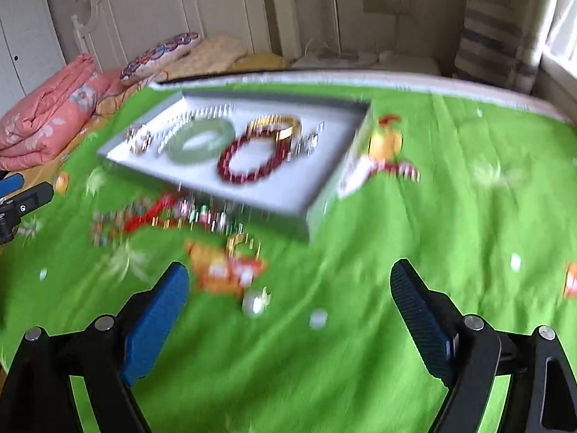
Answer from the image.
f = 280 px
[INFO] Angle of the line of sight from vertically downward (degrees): 43
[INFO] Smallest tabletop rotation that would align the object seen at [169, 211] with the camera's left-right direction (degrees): 1
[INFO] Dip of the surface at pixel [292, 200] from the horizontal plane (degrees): 1
